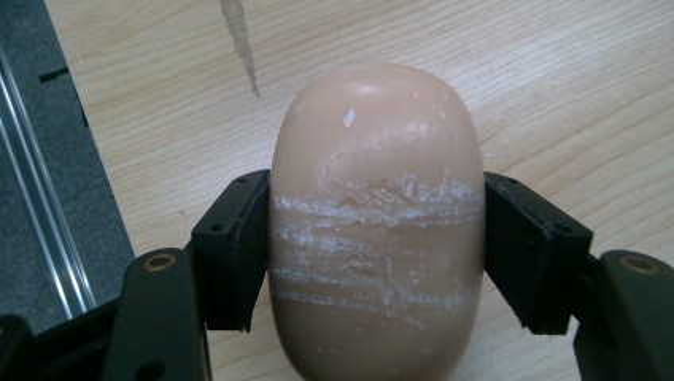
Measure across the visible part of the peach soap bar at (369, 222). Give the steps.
Actual size ≈ 4.8 cm
Opposite edges: (271, 222), (484, 222)
Size in pixels = 484 - 271 = 213 px
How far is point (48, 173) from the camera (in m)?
0.865
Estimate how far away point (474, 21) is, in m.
0.133
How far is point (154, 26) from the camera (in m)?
0.144
